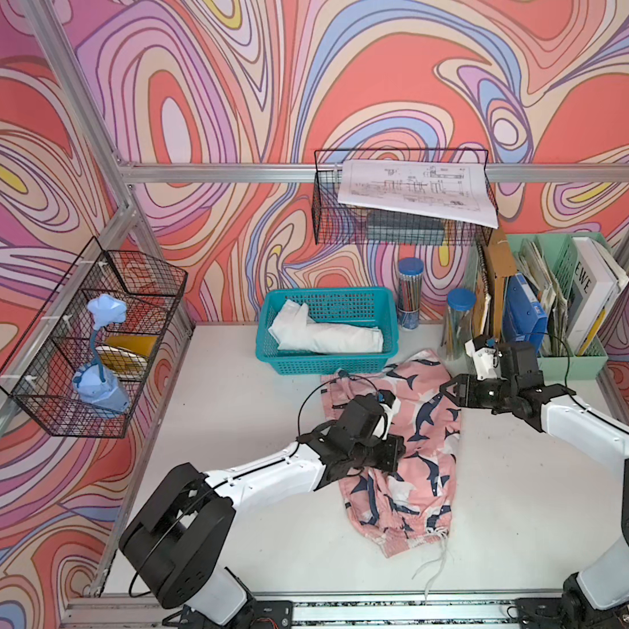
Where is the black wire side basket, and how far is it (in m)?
(97, 354), 0.715 m
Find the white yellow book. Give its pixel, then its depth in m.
(600, 279), 0.944 m
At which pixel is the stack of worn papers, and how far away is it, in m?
(557, 338), 1.020 m
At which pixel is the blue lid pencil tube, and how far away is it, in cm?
(411, 280), 109.3 cm
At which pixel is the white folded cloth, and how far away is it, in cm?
(293, 328), 111.7 cm
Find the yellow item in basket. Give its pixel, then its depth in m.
(128, 356), 0.718 m
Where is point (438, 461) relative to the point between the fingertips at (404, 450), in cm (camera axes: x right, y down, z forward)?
7.7, 3.2, 4.1
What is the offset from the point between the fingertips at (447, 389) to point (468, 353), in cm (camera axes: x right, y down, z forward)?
3.1, -7.9, -5.9
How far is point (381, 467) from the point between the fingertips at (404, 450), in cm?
10.5
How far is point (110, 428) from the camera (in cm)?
68.2
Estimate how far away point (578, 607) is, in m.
0.657
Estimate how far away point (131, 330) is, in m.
0.849
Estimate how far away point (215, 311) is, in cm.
123.2
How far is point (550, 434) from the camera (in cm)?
65.0
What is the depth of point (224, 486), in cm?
48.6
